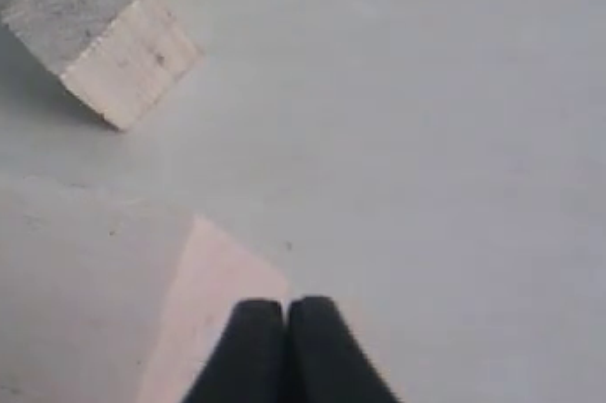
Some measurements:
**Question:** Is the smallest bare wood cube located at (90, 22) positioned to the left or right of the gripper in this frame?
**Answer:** Left.

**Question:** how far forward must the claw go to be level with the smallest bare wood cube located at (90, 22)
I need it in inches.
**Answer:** Approx. 8 in.

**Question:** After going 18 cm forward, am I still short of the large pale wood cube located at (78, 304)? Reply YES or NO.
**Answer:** NO.

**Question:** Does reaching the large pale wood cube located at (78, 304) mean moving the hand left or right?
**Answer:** Left.

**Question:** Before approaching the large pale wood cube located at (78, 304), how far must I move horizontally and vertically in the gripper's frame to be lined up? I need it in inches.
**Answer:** Left by 2 in and down by 2 in.

